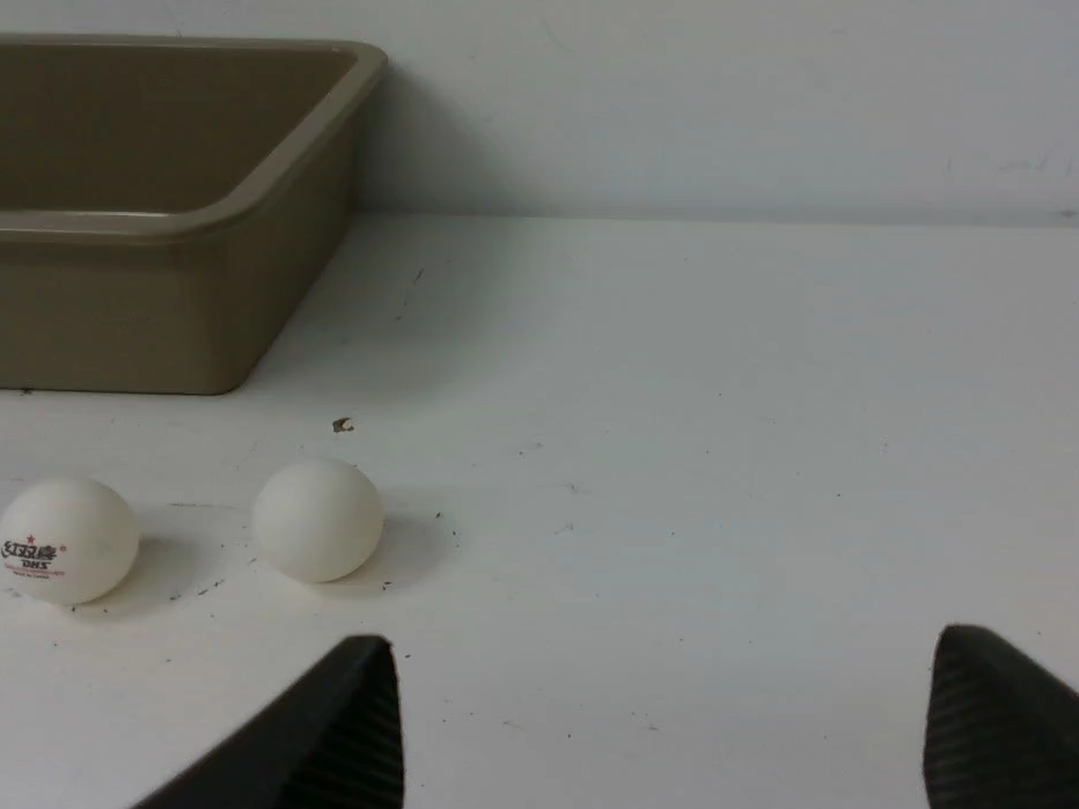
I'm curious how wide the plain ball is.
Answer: 4.1 cm.
